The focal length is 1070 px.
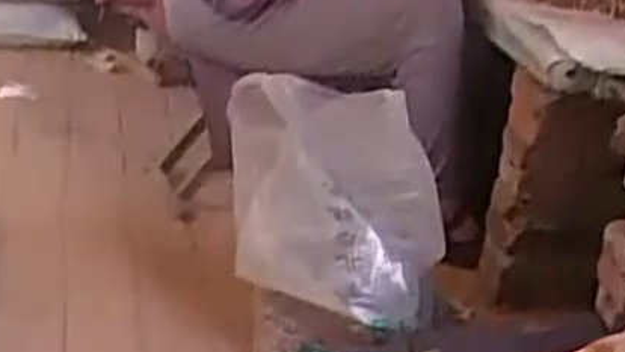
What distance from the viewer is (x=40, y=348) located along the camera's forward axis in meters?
1.633

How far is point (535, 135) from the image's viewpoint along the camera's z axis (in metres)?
1.761

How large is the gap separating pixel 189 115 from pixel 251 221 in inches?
32.01

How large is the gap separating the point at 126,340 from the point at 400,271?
450mm

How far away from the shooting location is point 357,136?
1455 millimetres

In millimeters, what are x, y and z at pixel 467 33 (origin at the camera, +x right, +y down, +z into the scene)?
(286, -262, 1983)

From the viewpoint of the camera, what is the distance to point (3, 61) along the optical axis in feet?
9.058

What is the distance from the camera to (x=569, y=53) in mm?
1697

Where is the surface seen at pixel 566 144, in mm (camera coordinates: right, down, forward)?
(399, -50, 1674)

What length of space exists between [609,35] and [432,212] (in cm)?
48.2

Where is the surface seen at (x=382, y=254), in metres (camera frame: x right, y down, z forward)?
(0.101, 0.113, 1.542)

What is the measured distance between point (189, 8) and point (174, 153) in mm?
477

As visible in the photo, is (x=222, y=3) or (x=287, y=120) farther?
(x=222, y=3)

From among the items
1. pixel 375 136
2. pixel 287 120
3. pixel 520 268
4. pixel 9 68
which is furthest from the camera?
pixel 9 68

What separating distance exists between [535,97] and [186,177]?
29.86 inches

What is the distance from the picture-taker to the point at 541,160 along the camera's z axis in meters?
1.725

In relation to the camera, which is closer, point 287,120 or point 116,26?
point 287,120

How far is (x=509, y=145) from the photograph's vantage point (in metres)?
1.800

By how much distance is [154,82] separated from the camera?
2785mm

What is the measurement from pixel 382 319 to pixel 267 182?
0.870 ft

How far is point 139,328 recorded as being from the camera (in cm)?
170.2

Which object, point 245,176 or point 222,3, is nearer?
point 245,176

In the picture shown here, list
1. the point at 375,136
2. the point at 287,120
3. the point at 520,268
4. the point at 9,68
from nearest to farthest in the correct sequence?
the point at 375,136 → the point at 287,120 → the point at 520,268 → the point at 9,68
